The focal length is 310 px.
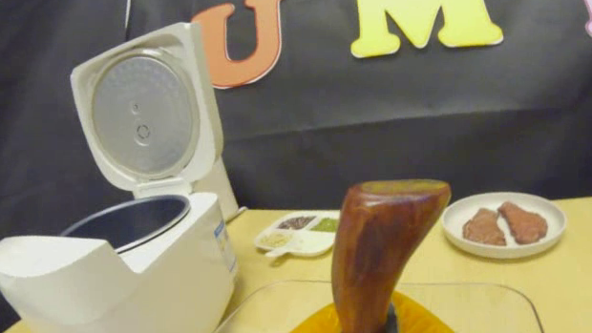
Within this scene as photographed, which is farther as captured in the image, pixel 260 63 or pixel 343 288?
pixel 260 63

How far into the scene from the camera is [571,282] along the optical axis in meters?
0.214

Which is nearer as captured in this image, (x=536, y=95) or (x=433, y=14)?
(x=536, y=95)

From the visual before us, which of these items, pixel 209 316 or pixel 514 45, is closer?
pixel 209 316

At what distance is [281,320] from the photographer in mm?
310

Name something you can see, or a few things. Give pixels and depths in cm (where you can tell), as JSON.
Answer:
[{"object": "brown wooden spoon", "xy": [376, 254], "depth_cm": 8.2}, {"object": "cooker", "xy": [123, 287], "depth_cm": 16.9}, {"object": "small divided dish", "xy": [299, 233], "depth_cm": 53.4}, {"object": "clear container", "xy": [517, 305]}]

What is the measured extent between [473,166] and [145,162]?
622mm

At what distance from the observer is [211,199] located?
0.350 m

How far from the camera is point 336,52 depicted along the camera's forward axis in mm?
656

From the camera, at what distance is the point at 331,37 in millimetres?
653

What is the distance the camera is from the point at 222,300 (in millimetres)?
301

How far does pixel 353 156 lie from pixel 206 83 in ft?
1.378

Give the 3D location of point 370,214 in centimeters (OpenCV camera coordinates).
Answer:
(2.0, 1.5, 7.9)

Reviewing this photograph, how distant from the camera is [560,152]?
1.554ft

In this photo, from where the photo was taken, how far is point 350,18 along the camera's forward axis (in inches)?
24.68

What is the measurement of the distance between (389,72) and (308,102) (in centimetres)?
20.1

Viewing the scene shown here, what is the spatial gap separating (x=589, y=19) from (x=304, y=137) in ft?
2.554

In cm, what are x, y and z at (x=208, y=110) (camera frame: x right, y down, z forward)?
(-11.0, -7.8, 36.1)
